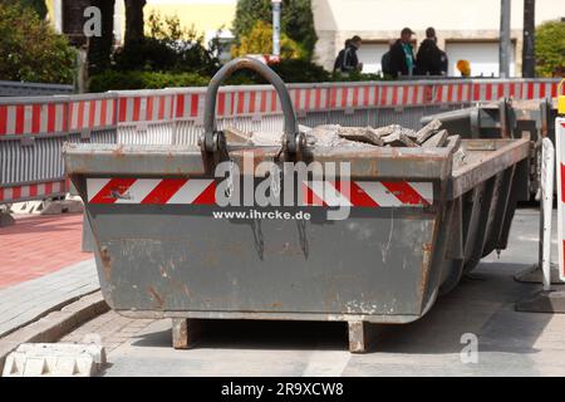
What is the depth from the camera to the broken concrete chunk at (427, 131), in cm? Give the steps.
Opposite edges: (415, 142), (441, 121)
True size across the line of sight ≈ 22.0 cm
Size in the image = sqrt((441 - 415)^2 + (142 - 121)^2) = 33 px
Focal length ≈ 1610 px
Distance from the camera = focal length * true size / size in the image = 1610 * 22.0 / 33 = 1073.3 cm
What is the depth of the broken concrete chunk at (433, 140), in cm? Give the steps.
Opposite edges: (423, 147), (447, 130)
True size across the line of sight ≈ 18.9 cm
Size in the image = sqrt((447 - 423)^2 + (147 - 130)^2) = 29 px
Distance from the camera = focal length * true size / size in the image = 1610 * 18.9 / 29 = 1049.3 cm
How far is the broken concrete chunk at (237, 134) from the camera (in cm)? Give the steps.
Opposite edges: (223, 130), (251, 142)
True size across the line of sight ≈ 18.9 cm
Size in the image = sqrt((251 - 223)^2 + (142 - 130)^2) = 30 px
Distance from the camera = focal length * true size / size in the image = 1610 * 18.9 / 30 = 1014.3 cm
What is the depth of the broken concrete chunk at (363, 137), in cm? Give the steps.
Opposite edges: (337, 132), (383, 142)
True size across the line of sight ≈ 28.6 cm
Size in the image = sqrt((383 - 337)^2 + (142 - 132)^2) = 47 px
Distance from the camera = focal length * true size / size in the image = 1610 * 28.6 / 47 = 979.7 cm
